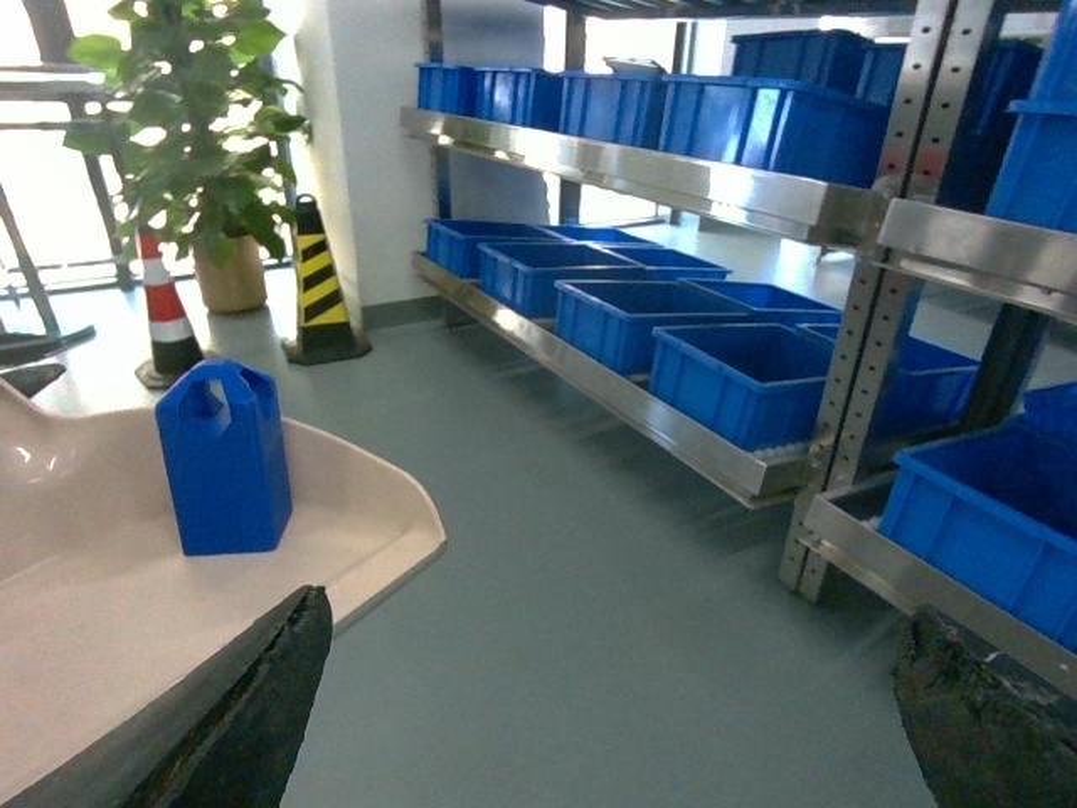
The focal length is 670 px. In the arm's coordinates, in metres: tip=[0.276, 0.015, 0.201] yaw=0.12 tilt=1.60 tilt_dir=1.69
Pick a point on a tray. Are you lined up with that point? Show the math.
Tray: at (101, 590)
Where the gripper would land if lowered vertically: below the image
Gap right in the image ≈ -0.214 m
Gap up in the image ≈ 0.147 m
Image right, in the arm's axes = (cos(yaw), sin(yaw)) = (cos(0.12), sin(0.12)) = (0.993, 0.120)
Image up, in the arm's axes = (-sin(yaw), cos(yaw)) = (-0.120, 0.993)
Move = gap right × image right + gap up × image up = -0.214 × (0.993, 0.120) + 0.147 × (-0.120, 0.993) = (-0.230, 0.120) m
Target = tip + move = (0.276, 0.015) + (-0.230, 0.120) = (0.046, 0.135) m
Distance to move = √((-0.230)² + 0.120²) = 0.259 m
Lined up (within 0.02 m)? 0.259 ≥ 0.02, so no
